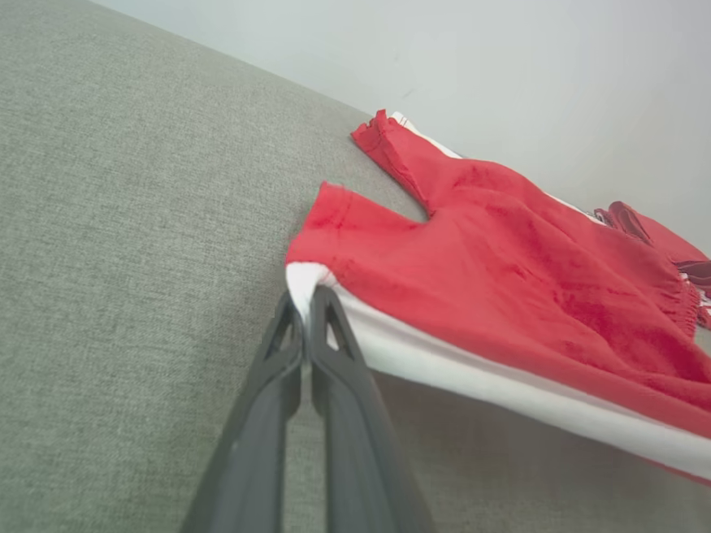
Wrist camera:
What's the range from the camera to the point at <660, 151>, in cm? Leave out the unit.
76.8

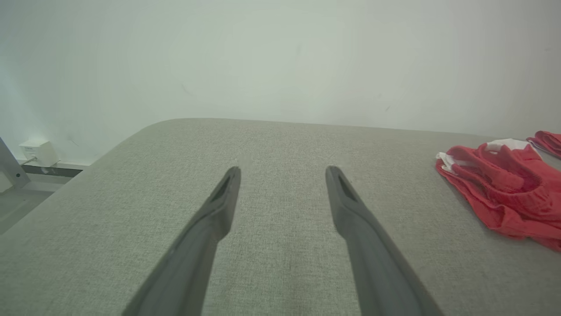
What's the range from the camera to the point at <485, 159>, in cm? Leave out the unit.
24.5

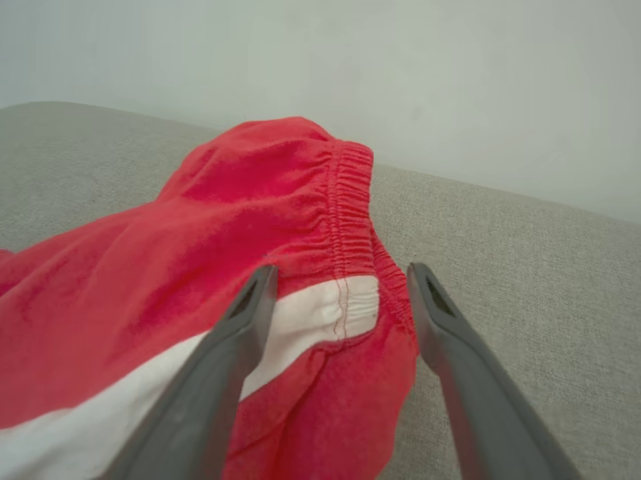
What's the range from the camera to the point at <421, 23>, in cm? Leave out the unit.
37.3

